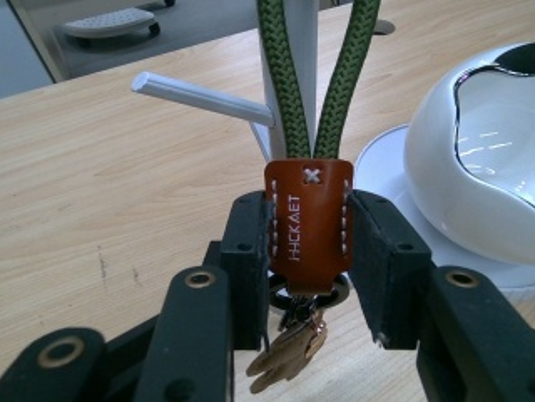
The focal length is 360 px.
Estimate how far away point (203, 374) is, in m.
0.051
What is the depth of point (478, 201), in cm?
18.3
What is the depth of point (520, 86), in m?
0.239
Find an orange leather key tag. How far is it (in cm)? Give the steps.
Location: (308, 183)
Endpoints: (308, 159), (308, 293)
Apparent span = 293 - 159 = 134 px
Physical span: about 3.5 cm
Distance = focal length * physical span / apparent span = 360 * 3.5 / 134 = 9.4 cm
